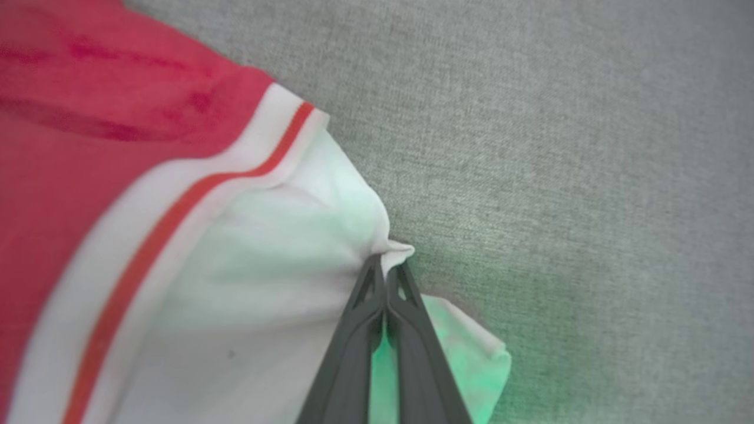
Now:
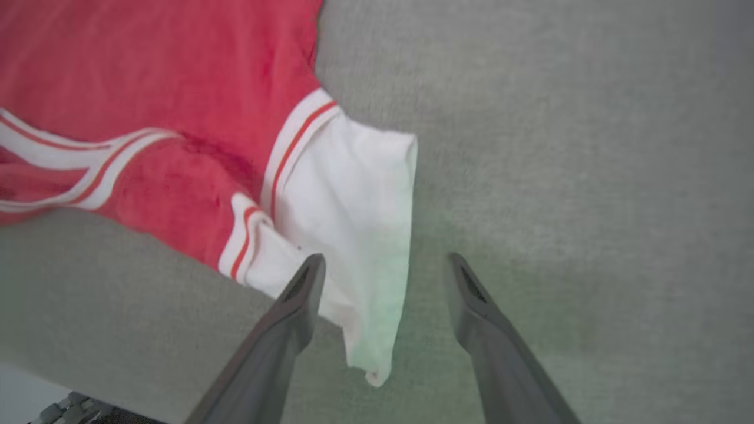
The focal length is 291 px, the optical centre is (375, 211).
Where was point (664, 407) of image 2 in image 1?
out of view
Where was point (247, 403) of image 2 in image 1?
on the gripper
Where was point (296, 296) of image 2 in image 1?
on the gripper
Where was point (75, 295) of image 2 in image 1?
out of view
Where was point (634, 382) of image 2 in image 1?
out of view
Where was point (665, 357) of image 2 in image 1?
out of view
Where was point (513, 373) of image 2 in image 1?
on the gripper
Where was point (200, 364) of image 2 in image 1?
out of view
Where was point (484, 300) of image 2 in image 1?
on the gripper
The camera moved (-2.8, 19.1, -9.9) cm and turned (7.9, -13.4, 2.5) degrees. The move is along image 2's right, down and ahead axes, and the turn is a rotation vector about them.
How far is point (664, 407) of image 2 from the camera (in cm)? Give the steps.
Match in image 1: out of view, so can't triangulate
Depth by eye: about 13.6 cm
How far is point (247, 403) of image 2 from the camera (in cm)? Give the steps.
Match in image 1: it moves with the camera, so can't triangulate
Depth by eye: about 5.6 cm
